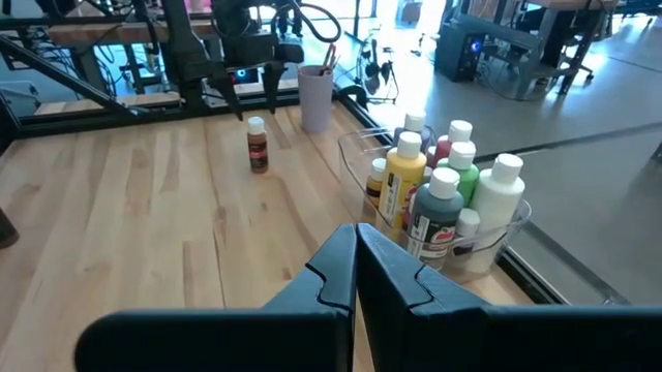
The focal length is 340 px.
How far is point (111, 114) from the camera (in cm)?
75.5
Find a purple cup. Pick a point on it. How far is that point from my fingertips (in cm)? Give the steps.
Where the fingertips would meet: at (361, 240), depth ≈ 10.9 cm
Purple cup: at (316, 98), depth ≈ 70.0 cm
Forward = object depth − fingertip depth = 70.0 − 10.9 = 59.1 cm
Right of the fingertips ≈ -3.8 cm
Down from the fingertips ≈ -19.4 cm
Straight-line distance = √(forward² + right² + down²) = √(59.1² + (-3.8)² + (-19.4)²) = 62.3 cm
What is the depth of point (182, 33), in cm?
67.2
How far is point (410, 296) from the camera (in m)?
0.064
